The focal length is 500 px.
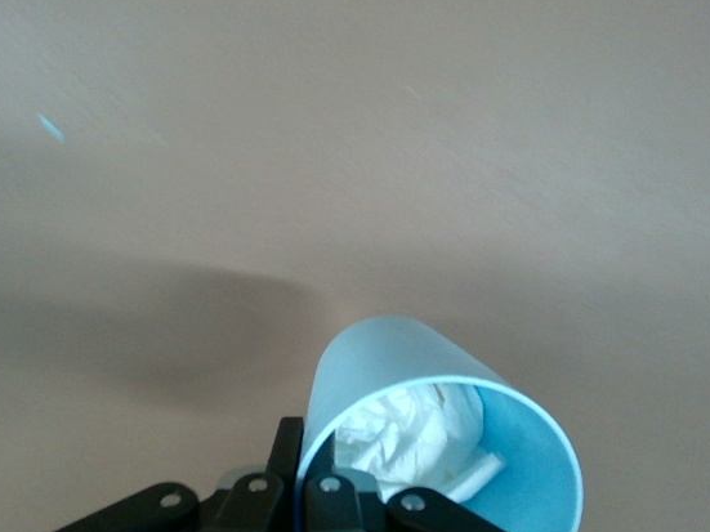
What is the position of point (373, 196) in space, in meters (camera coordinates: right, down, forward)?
(0.010, -0.038, 0.279)

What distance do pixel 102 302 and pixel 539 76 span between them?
0.270m

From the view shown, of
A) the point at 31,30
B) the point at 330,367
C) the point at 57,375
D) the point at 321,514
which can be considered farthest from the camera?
the point at 57,375

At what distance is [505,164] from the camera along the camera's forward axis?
29.0 cm

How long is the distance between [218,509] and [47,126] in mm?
217

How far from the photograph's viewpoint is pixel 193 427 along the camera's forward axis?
0.285 meters

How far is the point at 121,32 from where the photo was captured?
0.241m

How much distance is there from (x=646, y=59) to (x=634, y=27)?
0.063 ft

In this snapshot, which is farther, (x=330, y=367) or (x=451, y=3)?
(x=451, y=3)

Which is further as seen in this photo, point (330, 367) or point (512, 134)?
point (512, 134)

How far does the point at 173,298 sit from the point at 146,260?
0.081 ft

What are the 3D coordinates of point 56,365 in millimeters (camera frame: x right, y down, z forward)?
(-163, 54, 264)

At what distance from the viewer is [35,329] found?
25.8 centimetres

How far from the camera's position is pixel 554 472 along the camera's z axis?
0.157m

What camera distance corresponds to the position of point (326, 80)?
263 mm

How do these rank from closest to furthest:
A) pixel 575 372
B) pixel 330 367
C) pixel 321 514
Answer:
pixel 321 514 → pixel 330 367 → pixel 575 372

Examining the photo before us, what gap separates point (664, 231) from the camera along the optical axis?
31.6 centimetres

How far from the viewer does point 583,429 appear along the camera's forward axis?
13.13 inches

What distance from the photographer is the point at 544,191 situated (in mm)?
297

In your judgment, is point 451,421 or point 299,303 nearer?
point 451,421

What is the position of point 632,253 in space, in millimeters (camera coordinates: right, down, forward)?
(172, -8, 315)

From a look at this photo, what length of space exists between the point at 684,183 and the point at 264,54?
26.1 cm

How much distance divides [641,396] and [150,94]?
35.3cm
